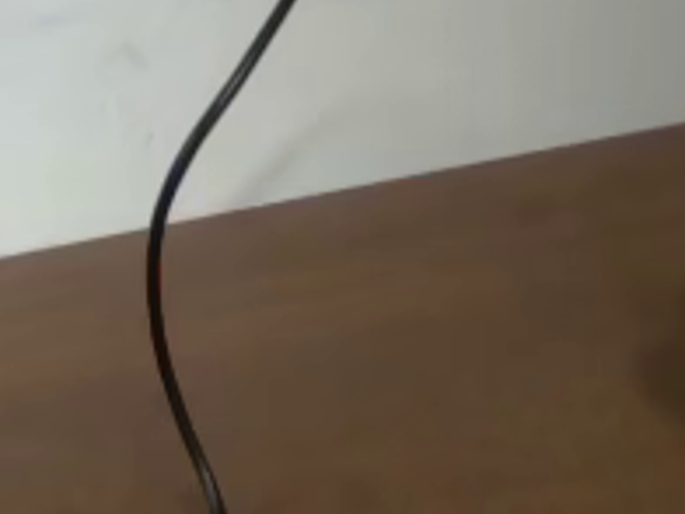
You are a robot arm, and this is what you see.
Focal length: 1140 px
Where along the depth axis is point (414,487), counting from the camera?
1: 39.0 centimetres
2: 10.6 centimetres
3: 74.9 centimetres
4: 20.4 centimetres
1

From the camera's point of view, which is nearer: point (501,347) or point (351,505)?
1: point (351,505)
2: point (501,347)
1

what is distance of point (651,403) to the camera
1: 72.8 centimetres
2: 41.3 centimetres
2

